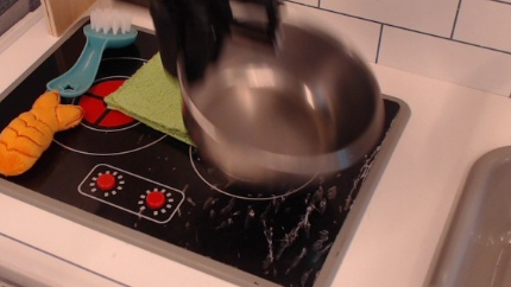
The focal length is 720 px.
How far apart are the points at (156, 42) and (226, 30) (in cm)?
4.3
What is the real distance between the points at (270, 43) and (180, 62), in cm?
6.7
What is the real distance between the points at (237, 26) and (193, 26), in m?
0.024
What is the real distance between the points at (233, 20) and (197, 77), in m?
0.040
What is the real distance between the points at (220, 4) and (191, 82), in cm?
5.8
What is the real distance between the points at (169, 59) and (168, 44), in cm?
1.1
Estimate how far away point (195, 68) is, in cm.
41.2
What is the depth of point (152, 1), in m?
0.399
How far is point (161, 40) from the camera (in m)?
0.409
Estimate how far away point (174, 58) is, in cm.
42.3
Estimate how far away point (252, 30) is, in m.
0.394
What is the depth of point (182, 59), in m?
0.436
